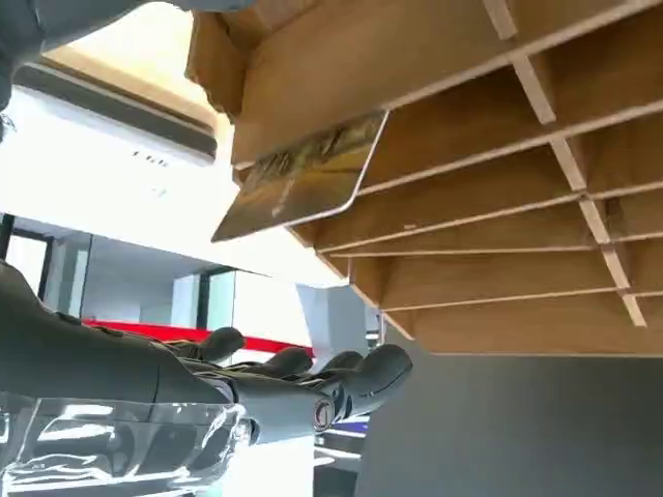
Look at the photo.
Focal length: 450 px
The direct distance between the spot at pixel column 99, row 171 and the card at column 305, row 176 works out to 21.3 cm.
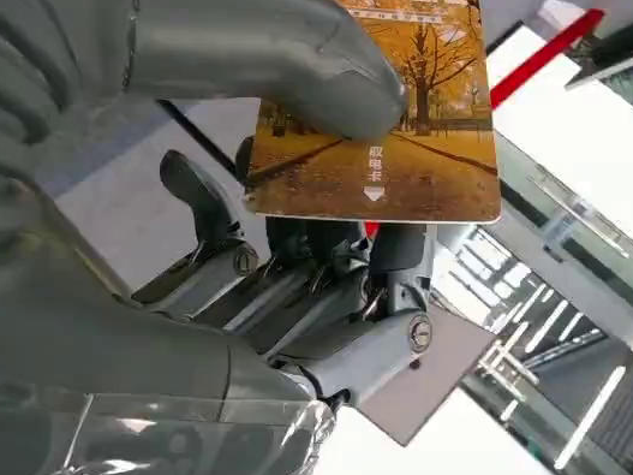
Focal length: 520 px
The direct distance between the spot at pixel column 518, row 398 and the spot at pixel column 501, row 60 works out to 228.6 cm.
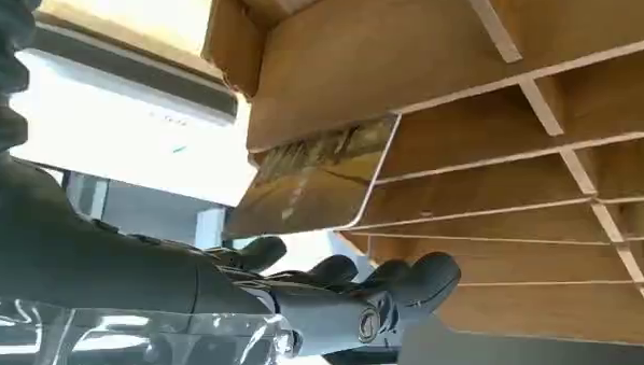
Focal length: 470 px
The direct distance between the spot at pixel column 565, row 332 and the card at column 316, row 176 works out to 13.8 cm.
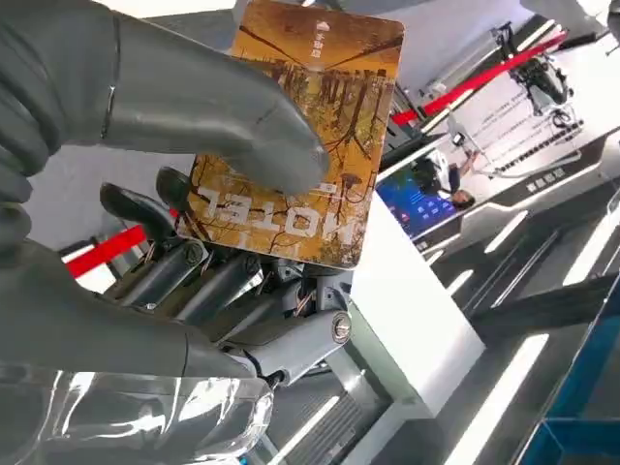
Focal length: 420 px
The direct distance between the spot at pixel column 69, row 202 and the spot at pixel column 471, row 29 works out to 428.1 cm.
